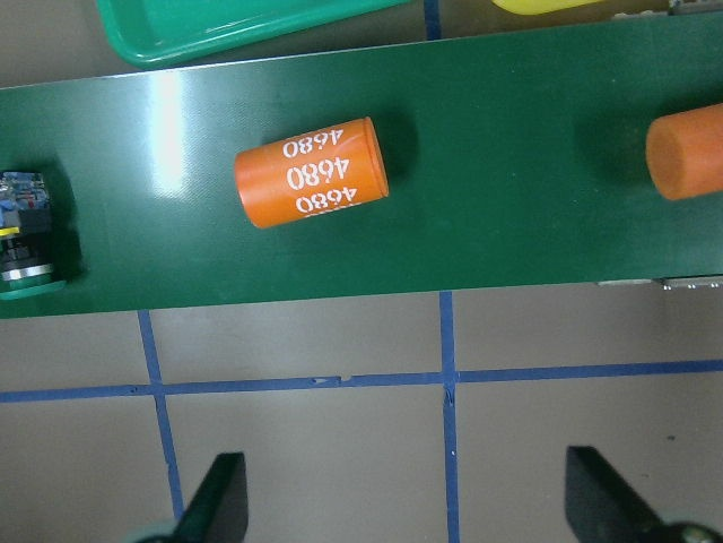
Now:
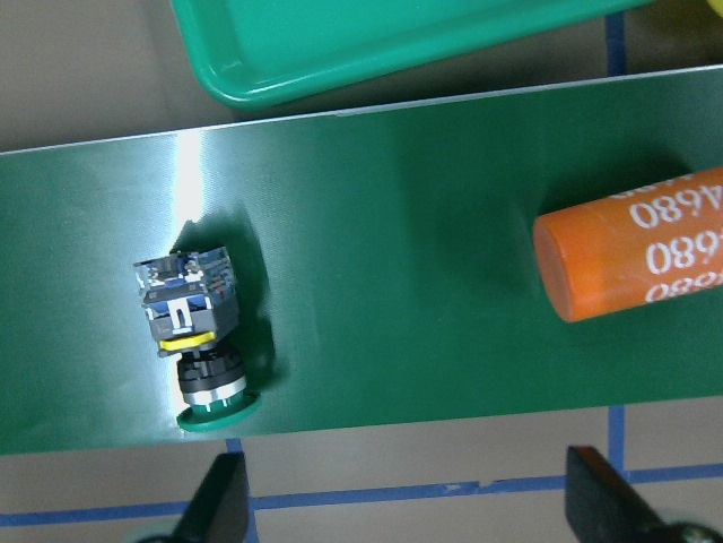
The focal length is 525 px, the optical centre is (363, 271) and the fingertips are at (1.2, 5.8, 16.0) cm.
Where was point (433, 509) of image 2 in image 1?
[305, 399]
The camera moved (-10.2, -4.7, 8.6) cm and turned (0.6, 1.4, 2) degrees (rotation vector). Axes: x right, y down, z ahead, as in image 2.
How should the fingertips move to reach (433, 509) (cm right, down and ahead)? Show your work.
Same point in image 1: (305, 399)
Lens distortion: small
With the camera's turn undone = (305, 399) rotated by (-0.6, -1.4, -2) degrees = (296, 407)
Disparity in x = 296 - 433 = -137 px
Pixels from centre = 296 - 363 = -67 px
Depth = (focal length · move right - pixels from centre · move ahead) / disparity = (525 · (-10.2) - (-67) · 8.6) / (-137) = (-5355 - (-576.2)) / (-137) = -4778.8 / (-137) = 34.9 cm
Right of the camera = (x - centre x) · depth / focal length = (433 - 363) · 34.9 / 525 = 4.7 cm
Down from the camera = (y - centre y) · depth / focal length = (509 - 271) · 34.9 / 525 = 15.8 cm
Offset = (right, down, depth) - fingertips = (4.7, 15.8, 34.9) - (1.2, 5.8, 16.0) = (3.5, 10.0, 18.9) cm
Is that point where the fingertips would close? no
